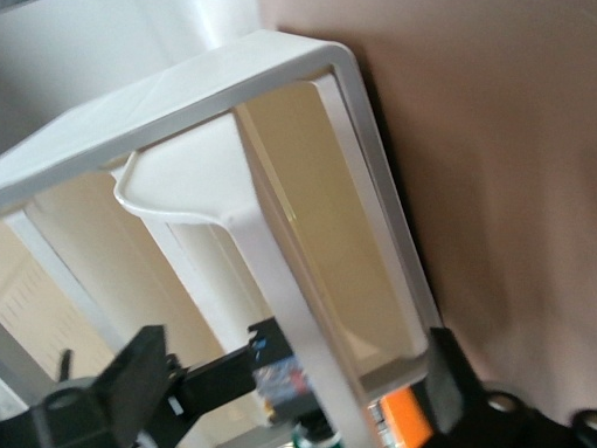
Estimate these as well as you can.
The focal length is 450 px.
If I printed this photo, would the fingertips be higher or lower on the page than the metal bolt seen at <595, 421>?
Higher.
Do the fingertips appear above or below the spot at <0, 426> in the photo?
Above.
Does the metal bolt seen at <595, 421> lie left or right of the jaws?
Right.
